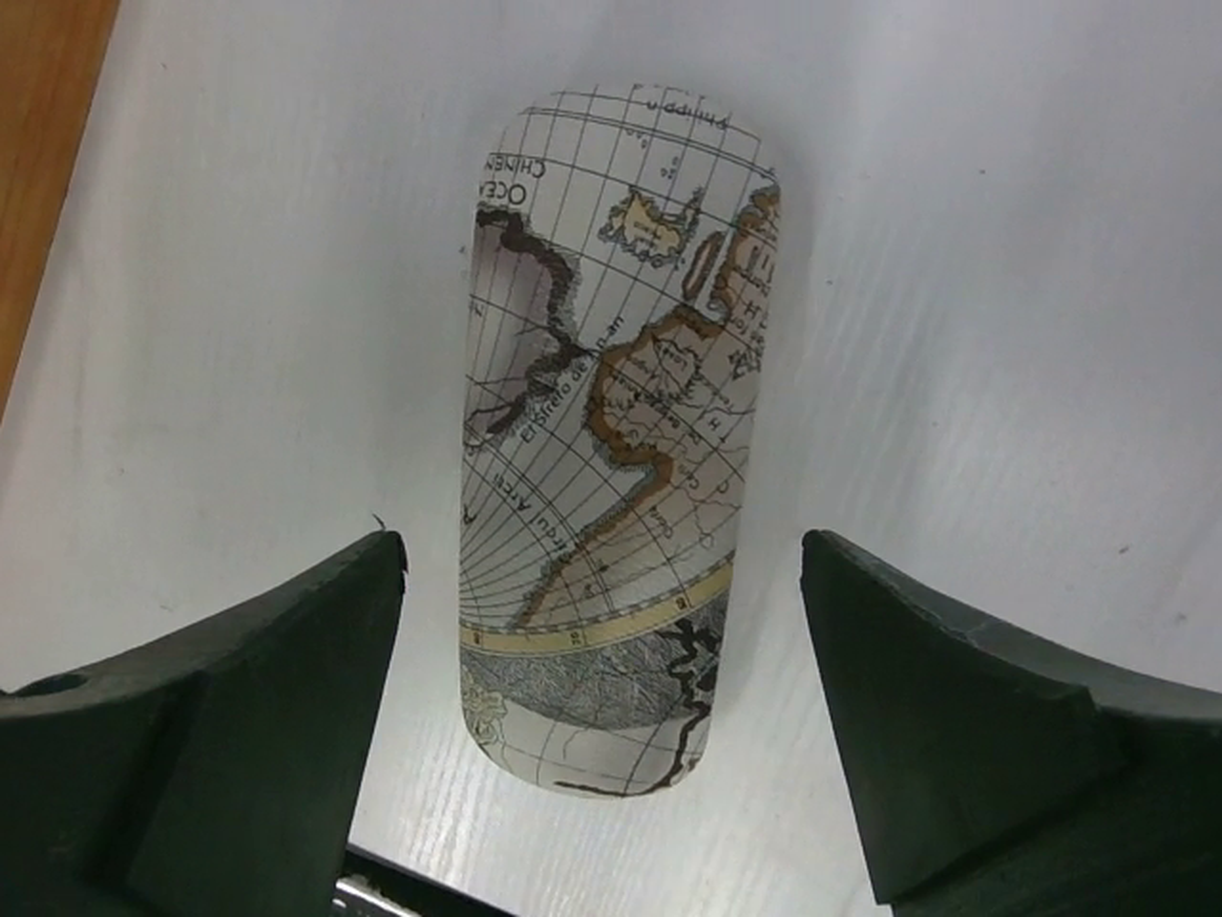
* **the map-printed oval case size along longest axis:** 15 cm
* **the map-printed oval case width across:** 6 cm
